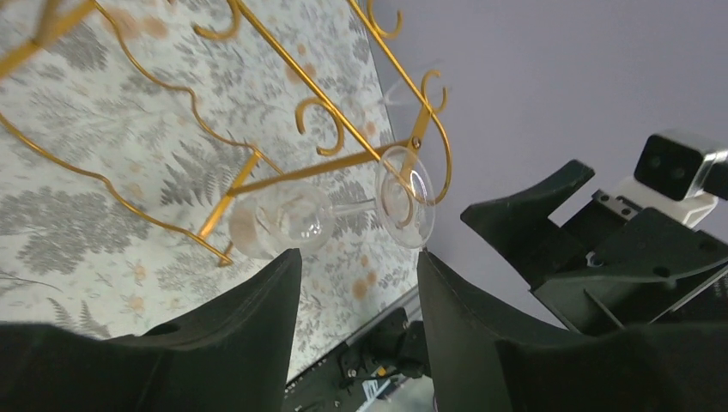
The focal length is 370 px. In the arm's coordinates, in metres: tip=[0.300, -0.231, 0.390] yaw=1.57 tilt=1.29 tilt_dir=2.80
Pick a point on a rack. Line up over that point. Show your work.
Rack: at (57, 23)
Where the gripper would land: (100, 287)
Offset right in the image ≈ -0.088 m
Offset up in the image ≈ 0.248 m
Image right, in the arm's axes = (cos(yaw), sin(yaw)) = (cos(1.57), sin(1.57)) = (0.001, 1.000)
Image up, in the arm's axes = (-sin(yaw), cos(yaw)) = (-1.000, 0.001)
Move = offset right × image right + offset up × image up = -0.088 × (0.001, 1.000) + 0.248 × (-1.000, 0.001) = (-0.248, -0.088) m
Goal = tip + move = (0.300, -0.231) + (-0.248, -0.088) = (0.052, -0.319) m
Length of the move = √((-0.248)² + (-0.088)²) = 0.263 m
Lined up to begin with (within 0.02 m)? 0.263 ≥ 0.02, so no
